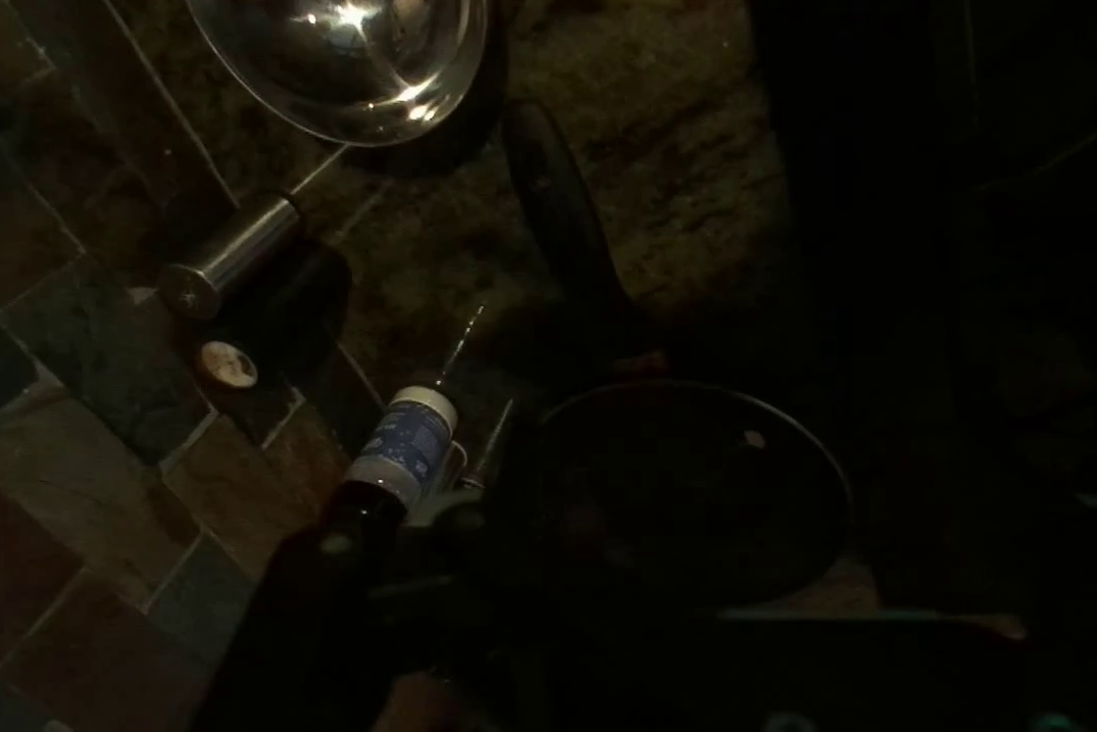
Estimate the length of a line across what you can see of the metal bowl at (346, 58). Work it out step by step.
Actual size: about 10.6 cm
Edge pixels: (231, 72), (478, 72)
Size in pixels = 478 - 231 = 247 px
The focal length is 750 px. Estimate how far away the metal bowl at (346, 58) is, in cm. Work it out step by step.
Depth = focal length * actual size / size in pixels = 750 * 10.6 / 247 = 32.2 cm
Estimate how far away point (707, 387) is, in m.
0.421
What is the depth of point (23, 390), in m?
0.290
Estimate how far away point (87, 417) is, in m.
0.313
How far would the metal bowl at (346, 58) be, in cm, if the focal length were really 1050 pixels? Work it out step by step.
Depth = focal length * actual size / size in pixels = 1050 * 10.6 / 247 = 45.1 cm
